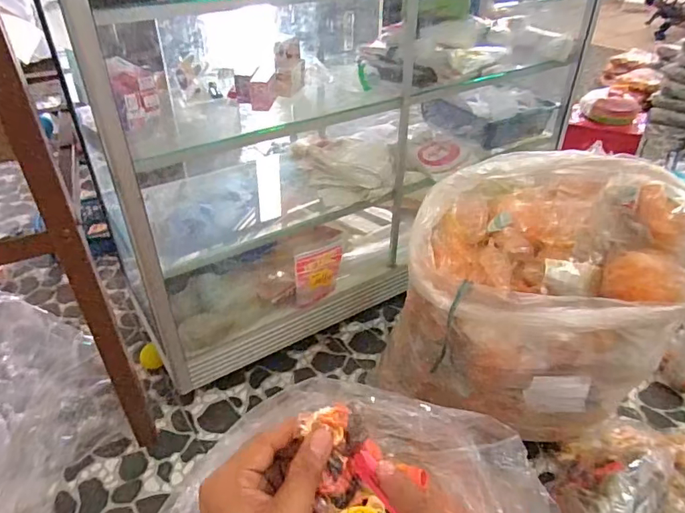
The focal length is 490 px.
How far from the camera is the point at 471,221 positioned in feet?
2.583

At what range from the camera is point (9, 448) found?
0.901 meters

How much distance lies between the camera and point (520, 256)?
809 millimetres

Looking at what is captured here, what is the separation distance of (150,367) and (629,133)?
1.526 meters

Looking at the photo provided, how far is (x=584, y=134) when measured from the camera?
5.194 feet

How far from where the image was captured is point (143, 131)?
0.929 metres

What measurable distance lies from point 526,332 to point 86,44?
2.389 ft

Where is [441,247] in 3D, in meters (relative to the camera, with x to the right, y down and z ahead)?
(0.155, -0.014, 0.773)

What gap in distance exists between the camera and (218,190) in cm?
114.9

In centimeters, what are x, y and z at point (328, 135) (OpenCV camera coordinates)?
(-3.9, -34.1, 139.4)

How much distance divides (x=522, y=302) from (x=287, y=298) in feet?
1.888

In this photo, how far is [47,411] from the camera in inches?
36.11

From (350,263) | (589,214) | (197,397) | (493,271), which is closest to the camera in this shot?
(493,271)

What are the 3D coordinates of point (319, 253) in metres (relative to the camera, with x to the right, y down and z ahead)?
(-0.052, -0.007, 1.115)

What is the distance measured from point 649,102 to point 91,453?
106.45 inches

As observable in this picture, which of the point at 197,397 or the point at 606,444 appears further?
the point at 197,397

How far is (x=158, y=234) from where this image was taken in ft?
3.317

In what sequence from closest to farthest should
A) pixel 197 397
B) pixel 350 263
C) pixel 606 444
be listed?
pixel 606 444 → pixel 197 397 → pixel 350 263

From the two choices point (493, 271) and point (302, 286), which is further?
point (302, 286)

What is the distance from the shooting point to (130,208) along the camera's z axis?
78.3 centimetres

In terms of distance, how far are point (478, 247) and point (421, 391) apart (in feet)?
1.294

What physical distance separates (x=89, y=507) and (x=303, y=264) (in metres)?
0.623

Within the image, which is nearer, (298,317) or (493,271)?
(493,271)
